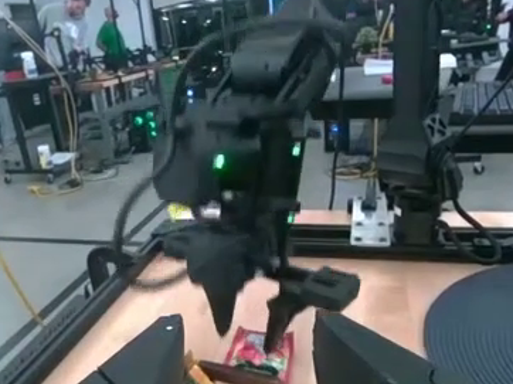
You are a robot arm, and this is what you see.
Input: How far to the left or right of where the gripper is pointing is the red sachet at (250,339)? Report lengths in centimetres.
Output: 3.7 centimetres right
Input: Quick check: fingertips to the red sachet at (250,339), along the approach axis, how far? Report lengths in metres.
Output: about 0.309 metres
